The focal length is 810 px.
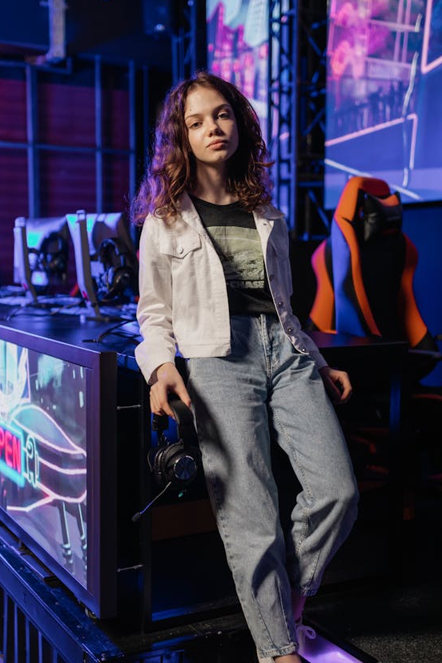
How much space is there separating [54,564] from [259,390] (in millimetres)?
790

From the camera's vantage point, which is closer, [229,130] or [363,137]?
[229,130]

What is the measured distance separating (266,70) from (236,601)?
4.67m

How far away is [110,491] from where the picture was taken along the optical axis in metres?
1.79

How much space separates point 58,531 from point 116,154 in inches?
285

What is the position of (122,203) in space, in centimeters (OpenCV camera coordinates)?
(-108, -140, 893)

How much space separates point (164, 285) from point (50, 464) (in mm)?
611

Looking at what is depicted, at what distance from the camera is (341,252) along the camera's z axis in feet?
9.97

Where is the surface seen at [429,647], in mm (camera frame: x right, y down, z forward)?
(473, 716, 1823)

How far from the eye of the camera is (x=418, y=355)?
9.48ft

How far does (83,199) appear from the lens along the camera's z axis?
28.4ft

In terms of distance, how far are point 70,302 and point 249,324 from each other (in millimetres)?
2146

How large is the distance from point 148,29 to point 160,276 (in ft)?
20.2

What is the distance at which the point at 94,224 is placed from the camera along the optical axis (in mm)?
3171

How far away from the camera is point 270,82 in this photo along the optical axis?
5.77 metres

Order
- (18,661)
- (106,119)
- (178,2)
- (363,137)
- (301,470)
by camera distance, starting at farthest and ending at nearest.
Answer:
(106,119), (178,2), (363,137), (18,661), (301,470)

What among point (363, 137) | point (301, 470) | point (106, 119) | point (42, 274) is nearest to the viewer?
point (301, 470)

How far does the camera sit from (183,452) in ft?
5.20

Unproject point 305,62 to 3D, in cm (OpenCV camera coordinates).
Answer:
(58, -185, 565)

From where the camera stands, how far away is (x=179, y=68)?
7.27 metres

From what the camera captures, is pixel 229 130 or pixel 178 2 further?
pixel 178 2

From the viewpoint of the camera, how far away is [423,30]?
4.41m

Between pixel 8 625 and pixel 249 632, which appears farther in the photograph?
pixel 8 625
